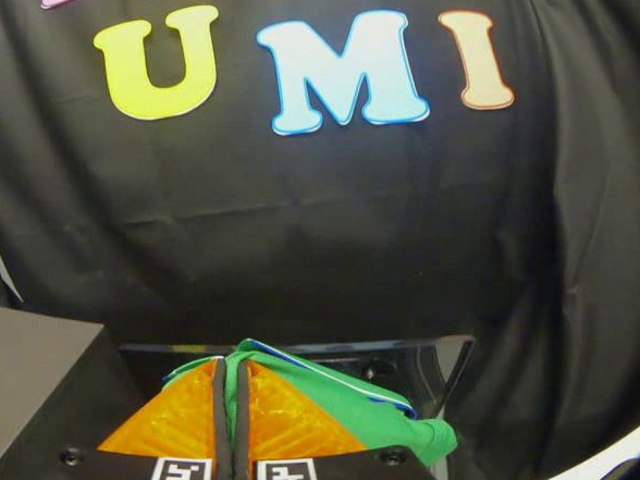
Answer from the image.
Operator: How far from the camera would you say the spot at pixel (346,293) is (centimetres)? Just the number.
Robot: 94.4
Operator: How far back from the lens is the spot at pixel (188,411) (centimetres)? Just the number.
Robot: 9.4
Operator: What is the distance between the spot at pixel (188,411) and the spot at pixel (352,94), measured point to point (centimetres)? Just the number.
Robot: 79.6
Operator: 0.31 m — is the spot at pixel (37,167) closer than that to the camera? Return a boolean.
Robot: false
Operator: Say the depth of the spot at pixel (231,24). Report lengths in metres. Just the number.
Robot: 0.679
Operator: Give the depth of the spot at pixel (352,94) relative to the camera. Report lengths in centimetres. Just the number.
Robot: 74.8
